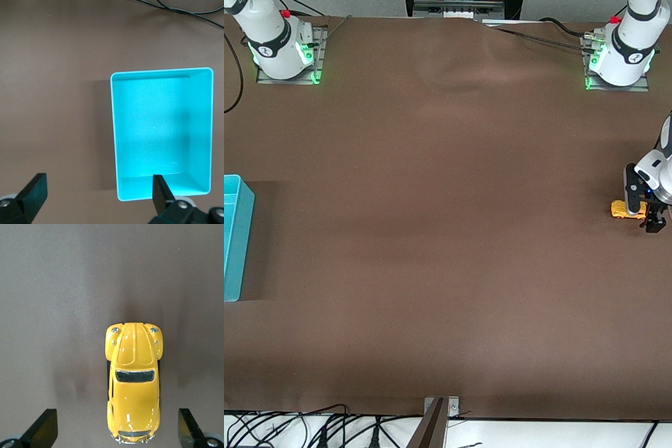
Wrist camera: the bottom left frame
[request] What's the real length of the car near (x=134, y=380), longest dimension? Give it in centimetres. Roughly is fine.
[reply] Approx. 10 centimeters
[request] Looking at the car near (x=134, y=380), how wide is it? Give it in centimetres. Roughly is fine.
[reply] Approx. 4 centimeters
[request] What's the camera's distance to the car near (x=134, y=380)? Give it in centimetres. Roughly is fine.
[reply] Approx. 15 centimeters
